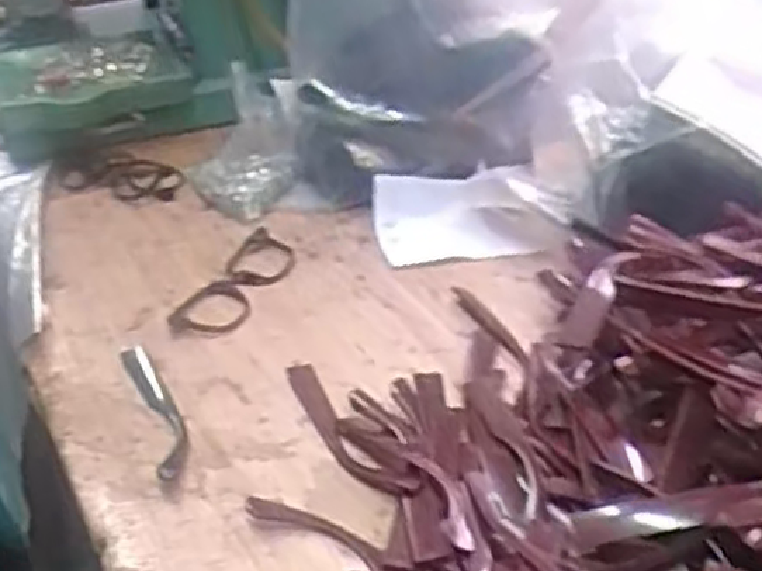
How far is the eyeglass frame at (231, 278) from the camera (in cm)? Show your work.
Endpoints: (175, 335), (275, 237)
Real span ≈ 10.9 cm
Span in pixels = √((275 - 175)² + (335 - 237)²) = 140 px
Focal length ≈ 980 px
Depth = focal length × real span / span in pixels = 980 × 10.9 / 140 = 76.3 cm
